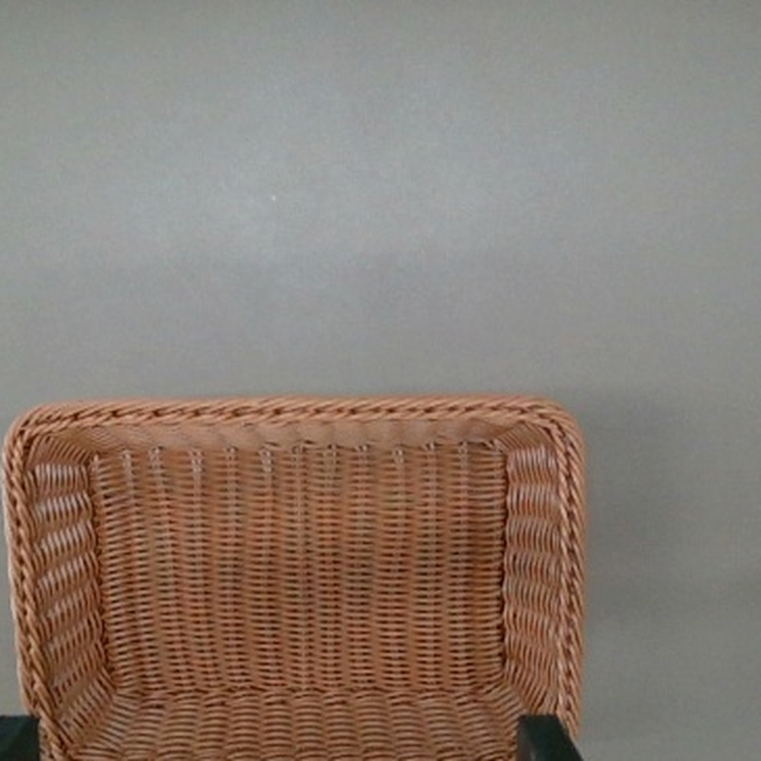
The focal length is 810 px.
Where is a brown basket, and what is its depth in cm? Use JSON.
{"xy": [276, 591], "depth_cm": 54.2}
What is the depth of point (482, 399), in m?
0.466
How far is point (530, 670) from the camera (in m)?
0.524
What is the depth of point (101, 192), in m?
0.511
